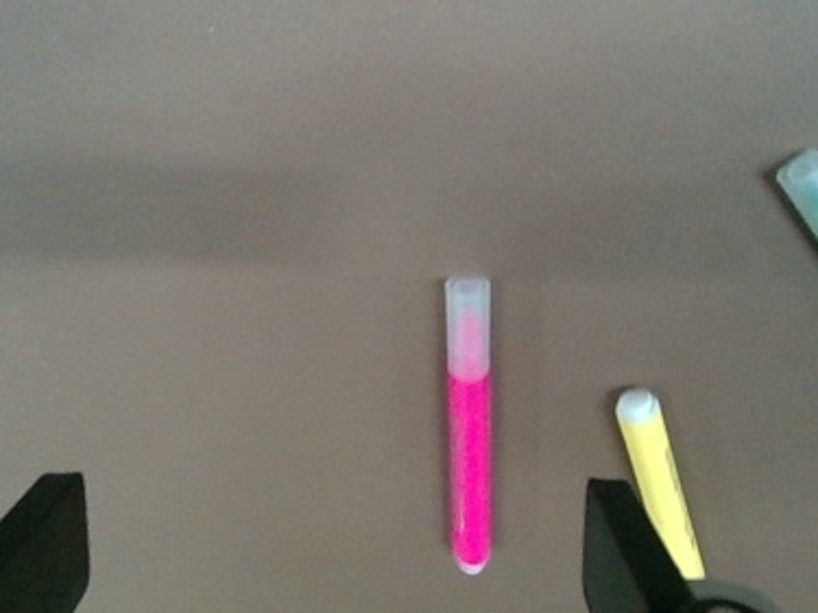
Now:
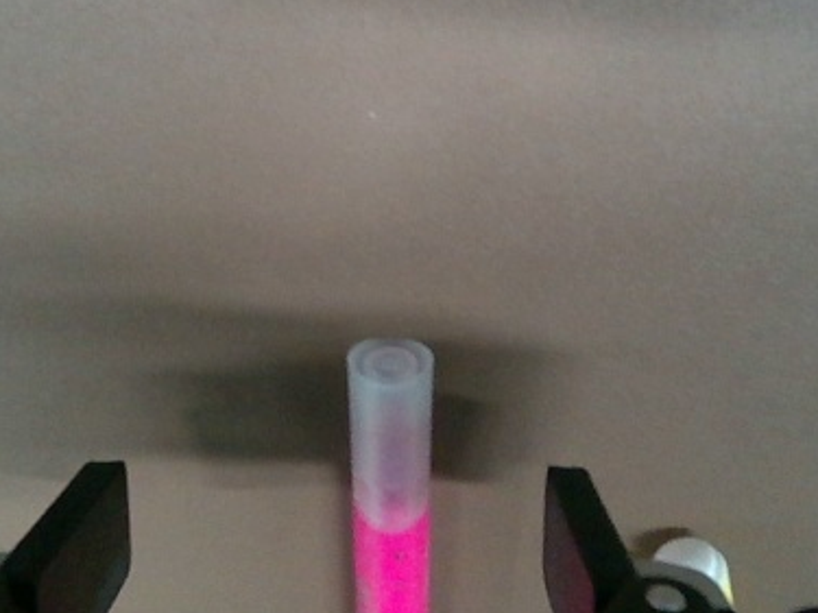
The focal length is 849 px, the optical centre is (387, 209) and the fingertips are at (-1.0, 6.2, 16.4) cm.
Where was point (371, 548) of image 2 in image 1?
[458, 393]
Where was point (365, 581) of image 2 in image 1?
[454, 414]
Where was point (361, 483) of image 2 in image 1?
[451, 354]
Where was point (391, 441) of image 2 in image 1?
[469, 329]
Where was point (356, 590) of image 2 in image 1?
[448, 421]
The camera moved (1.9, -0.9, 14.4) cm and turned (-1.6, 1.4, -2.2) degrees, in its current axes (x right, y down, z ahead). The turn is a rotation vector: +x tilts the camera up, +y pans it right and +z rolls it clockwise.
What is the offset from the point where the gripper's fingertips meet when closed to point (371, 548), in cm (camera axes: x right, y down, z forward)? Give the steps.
Same point in image 1: (458, 393)
Lens distortion: small
With the camera's turn undone = (458, 393) rotated by (1.6, -1.4, 2.2) degrees = (430, 370)
Parallax in y = 370 − 548 = -178 px
Pixels from centre = 370 − 209 = 161 px
Depth = (focal length × move down − pixels from centre × move ahead) / parallax = (849 × (-0.9) − 161 × 14.4) / (-178) = (-764.1 − 2318.4) / (-178) = -3082.5 / (-178) = 17.3 cm
Right of the camera = (x − centre x) × depth / focal length = (371 − 387) × 17.3 / 849 = -0.3 cm
Down from the camera = (y − centre y) × depth / focal length = (548 − 209) × 17.3 / 849 = 6.9 cm
Offset = (right, down, depth) − fingertips = (-0.3, 6.9, 17.3) − (-1.0, 6.2, 16.4) = (0.7, 0.7, 0.9) cm
Between the fingers? maybe
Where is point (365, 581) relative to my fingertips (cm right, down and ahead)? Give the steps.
Same point in image 1: (454, 414)
Lens distortion: small
With the camera's turn undone = (454, 414) rotated by (1.6, -1.4, 2.2) degrees = (425, 391)
Parallax in y = 391 − 581 = -190 px
Pixels from centre = 391 − 209 = 182 px
Depth = (focal length × move down − pixels from centre × move ahead) / parallax = (849 × (-0.9) − 182 × 14.4) / (-190) = (-764.1 − 2620.8) / (-190) = -3384.9 / (-190) = 17.8 cm
Right of the camera = (x − centre x) × depth / focal length = (365 − 387) × 17.8 / 849 = -0.5 cm
Down from the camera = (y − centre y) × depth / focal length = (581 − 209) × 17.8 / 849 = 7.8 cm
Offset = (right, down, depth) − fingertips = (-0.5, 7.8, 17.8) − (-1.0, 6.2, 16.4) = (0.5, 1.6, 1.4) cm
Between the fingers? maybe
